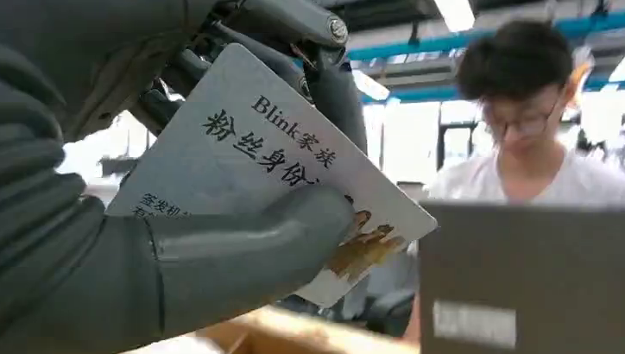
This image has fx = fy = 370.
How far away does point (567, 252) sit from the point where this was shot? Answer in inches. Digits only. 10.0
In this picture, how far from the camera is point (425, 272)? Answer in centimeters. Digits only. 30.0
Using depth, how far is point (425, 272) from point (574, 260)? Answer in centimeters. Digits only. 10.7
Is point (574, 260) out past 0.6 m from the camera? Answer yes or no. No.
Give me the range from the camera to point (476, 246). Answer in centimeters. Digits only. 28.2
